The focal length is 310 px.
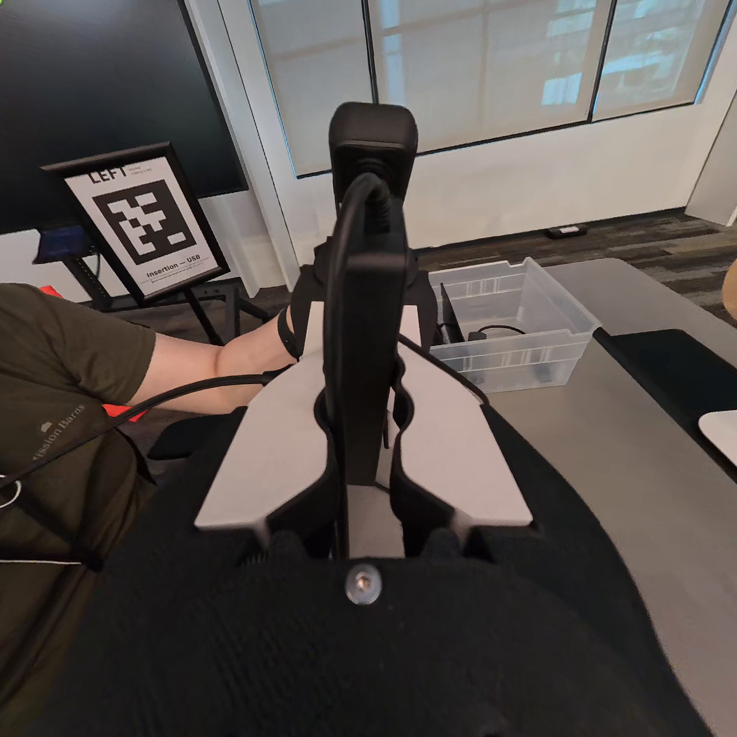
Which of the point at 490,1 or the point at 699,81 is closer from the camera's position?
the point at 490,1

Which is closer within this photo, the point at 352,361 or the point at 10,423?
the point at 352,361

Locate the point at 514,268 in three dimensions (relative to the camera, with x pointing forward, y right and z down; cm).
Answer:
(51.2, 24.1, -16.6)

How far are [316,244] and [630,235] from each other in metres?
2.57

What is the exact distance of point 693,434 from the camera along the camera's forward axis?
33.6cm

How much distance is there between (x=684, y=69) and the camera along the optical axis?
211.4cm

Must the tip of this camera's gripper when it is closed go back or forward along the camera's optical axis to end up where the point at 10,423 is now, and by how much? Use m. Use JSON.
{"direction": "forward", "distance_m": 0.162}

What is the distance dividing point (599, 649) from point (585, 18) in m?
3.30

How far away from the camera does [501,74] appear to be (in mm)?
2157

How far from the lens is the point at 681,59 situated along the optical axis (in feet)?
6.85

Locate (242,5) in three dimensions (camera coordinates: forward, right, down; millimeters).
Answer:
(1934, -786, -2270)

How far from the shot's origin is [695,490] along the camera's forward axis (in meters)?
0.29

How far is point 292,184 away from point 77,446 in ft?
8.93

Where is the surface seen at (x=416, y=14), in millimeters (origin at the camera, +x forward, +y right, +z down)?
(1988, 310, -2279)

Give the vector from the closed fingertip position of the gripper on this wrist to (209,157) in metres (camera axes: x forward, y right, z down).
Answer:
(1.026, -0.600, -0.792)

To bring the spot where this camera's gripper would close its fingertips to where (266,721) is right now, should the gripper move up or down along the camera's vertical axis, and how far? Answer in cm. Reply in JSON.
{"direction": "down", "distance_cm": 4.9}

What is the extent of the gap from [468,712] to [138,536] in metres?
0.06

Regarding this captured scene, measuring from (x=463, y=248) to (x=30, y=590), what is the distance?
10.013 ft

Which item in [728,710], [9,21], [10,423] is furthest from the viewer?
[9,21]

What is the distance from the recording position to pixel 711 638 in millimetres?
219

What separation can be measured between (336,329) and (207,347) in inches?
16.28

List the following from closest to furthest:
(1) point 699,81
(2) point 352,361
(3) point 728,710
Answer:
1. (2) point 352,361
2. (3) point 728,710
3. (1) point 699,81

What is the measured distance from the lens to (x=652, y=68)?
2.12 meters

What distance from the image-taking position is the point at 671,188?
8.216 feet

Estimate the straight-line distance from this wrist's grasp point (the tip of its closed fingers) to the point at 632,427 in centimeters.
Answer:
37.7

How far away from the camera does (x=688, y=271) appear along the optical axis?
191.2cm
